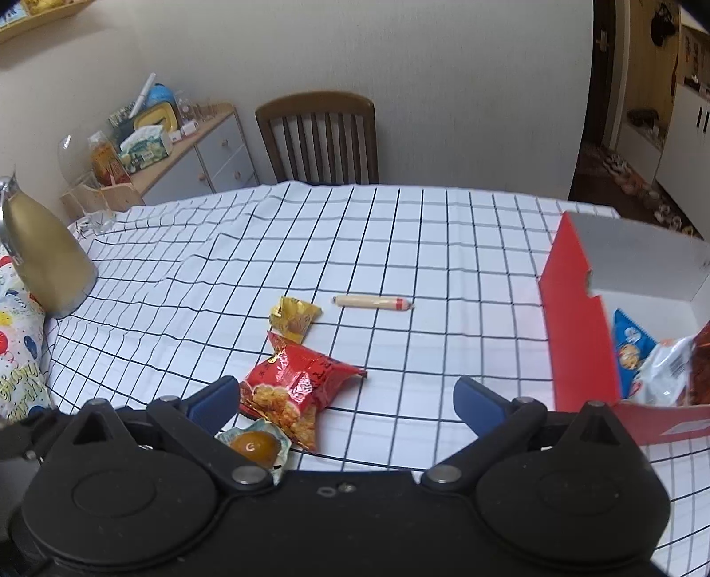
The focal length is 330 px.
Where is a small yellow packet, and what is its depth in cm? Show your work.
Location: (292, 317)
Opposite edges: (276, 305), (308, 326)
Apparent size = √((308 − 276)² + (326 − 305)²) = 38 px
Actual size ≈ 4.2 cm
Distance from the camera = focal length × actual size ÷ apparent size = 330 × 4.2 ÷ 38 = 36.5 cm
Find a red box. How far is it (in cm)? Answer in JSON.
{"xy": [605, 265], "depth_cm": 30.5}
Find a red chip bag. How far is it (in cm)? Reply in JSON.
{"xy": [299, 381], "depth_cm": 26.2}
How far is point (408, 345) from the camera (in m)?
0.334
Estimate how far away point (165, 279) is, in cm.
45.7
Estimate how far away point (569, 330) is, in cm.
25.3
